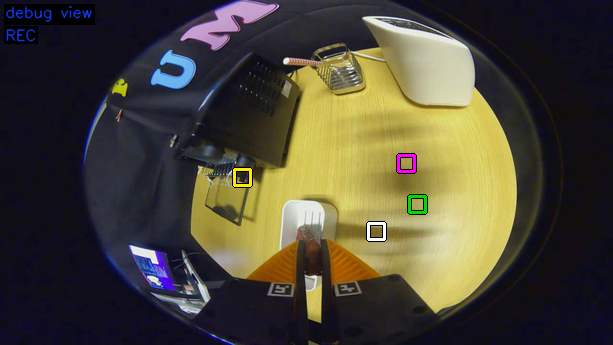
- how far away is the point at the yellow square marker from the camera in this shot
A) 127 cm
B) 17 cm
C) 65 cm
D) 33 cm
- D)
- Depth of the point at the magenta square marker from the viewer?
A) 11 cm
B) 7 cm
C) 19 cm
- C)
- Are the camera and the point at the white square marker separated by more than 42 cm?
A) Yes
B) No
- B)
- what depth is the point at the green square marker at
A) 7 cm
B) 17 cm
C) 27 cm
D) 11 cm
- B)
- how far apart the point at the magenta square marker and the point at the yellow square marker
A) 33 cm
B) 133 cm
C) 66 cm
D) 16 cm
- A)
